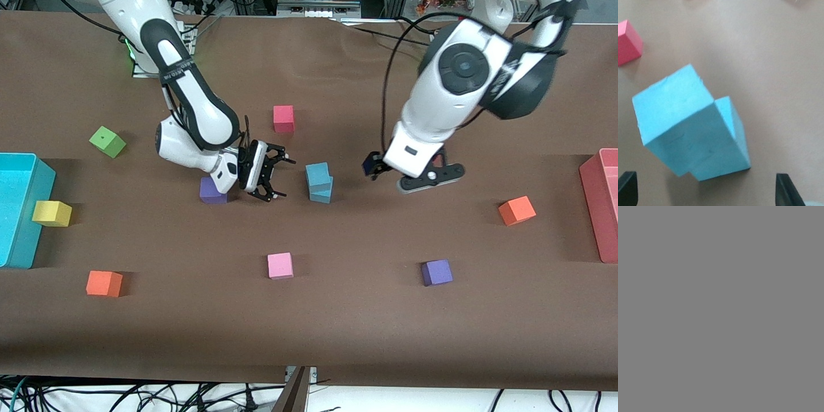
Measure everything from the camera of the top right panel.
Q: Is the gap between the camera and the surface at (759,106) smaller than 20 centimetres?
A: no
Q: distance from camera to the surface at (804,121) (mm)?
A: It's 280 millimetres away.
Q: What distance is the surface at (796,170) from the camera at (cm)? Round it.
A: Somewhere near 25 centimetres.
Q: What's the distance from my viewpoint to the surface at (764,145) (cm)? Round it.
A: The depth is 28 centimetres.
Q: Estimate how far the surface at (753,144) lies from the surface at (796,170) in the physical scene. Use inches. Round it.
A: 2 inches or so.
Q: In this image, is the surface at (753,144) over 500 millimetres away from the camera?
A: no
